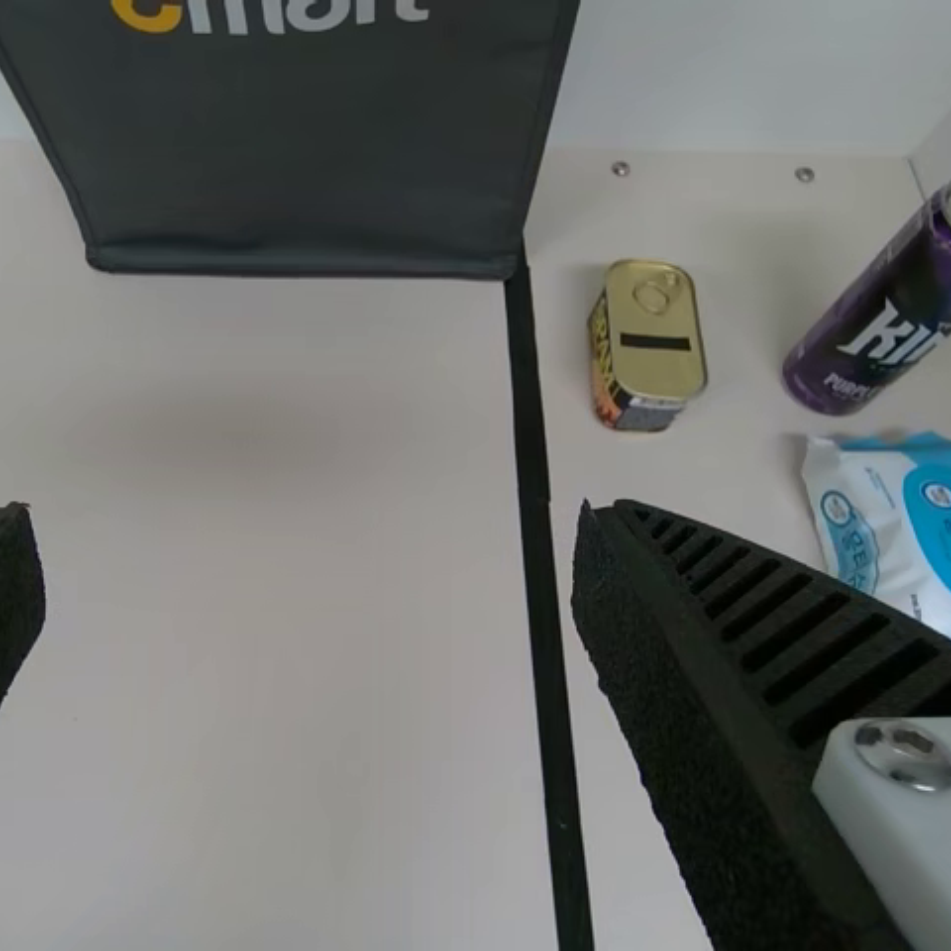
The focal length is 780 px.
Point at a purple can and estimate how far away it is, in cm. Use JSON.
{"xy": [900, 300], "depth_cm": 40.7}
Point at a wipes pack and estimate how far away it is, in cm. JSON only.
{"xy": [916, 533], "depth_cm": 40.9}
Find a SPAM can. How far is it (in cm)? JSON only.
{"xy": [646, 341], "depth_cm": 46.6}
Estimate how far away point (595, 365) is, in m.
0.496
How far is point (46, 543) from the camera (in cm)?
45.3
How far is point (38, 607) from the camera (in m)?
0.113
